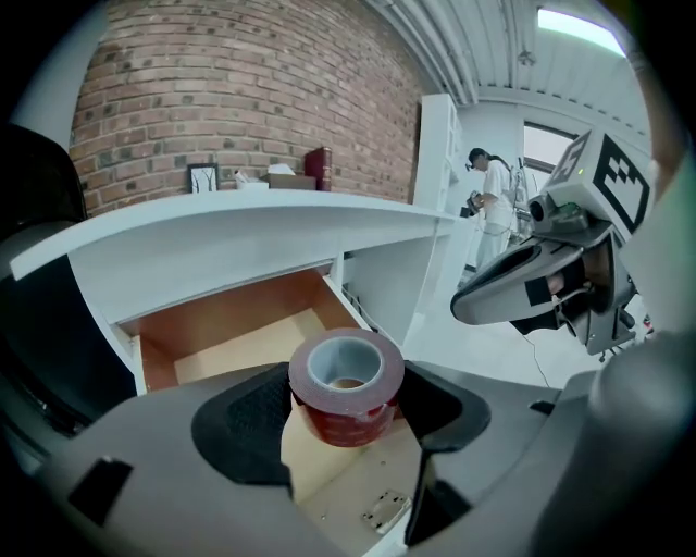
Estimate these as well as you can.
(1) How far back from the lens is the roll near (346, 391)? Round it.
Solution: 7 cm
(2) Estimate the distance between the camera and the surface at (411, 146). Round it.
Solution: 125 cm
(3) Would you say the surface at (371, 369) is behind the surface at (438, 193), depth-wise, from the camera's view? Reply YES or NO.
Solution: NO
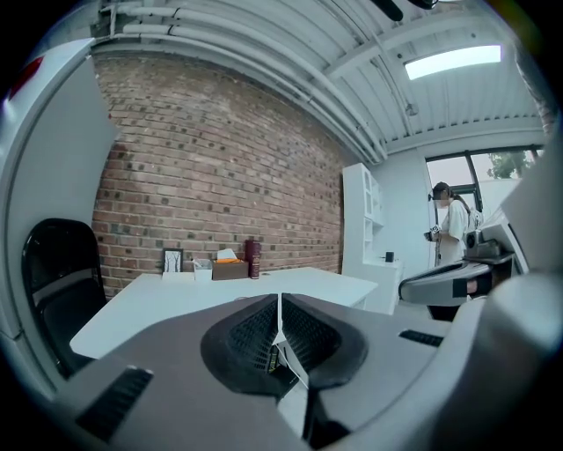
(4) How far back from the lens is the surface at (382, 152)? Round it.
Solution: 187 cm
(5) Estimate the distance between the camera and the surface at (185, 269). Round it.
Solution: 66 cm
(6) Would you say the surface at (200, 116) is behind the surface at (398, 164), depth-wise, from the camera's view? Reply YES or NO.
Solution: NO
